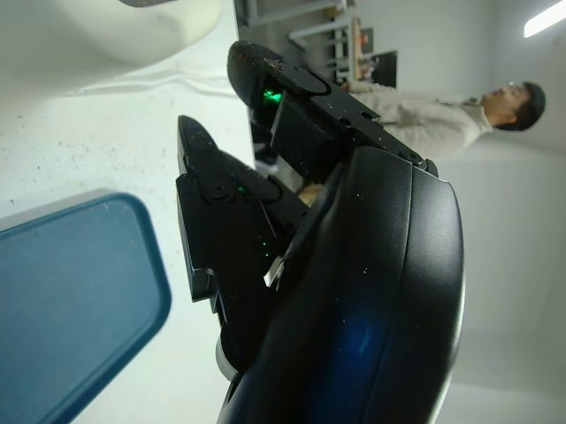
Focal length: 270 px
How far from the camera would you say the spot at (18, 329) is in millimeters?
About 190 millimetres from the camera.
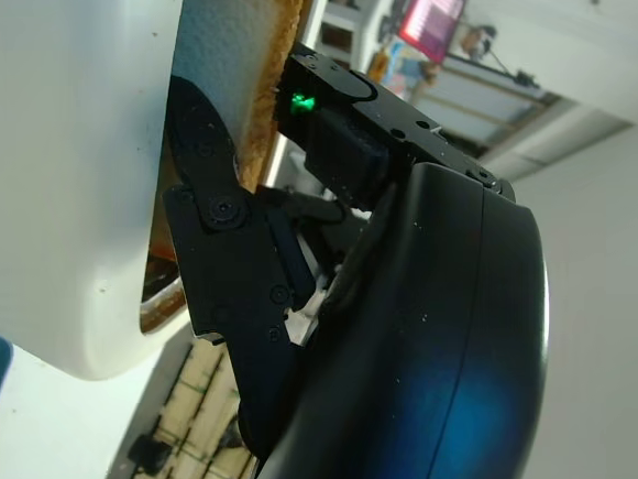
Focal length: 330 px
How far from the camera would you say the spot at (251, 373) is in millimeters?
About 68 millimetres from the camera.
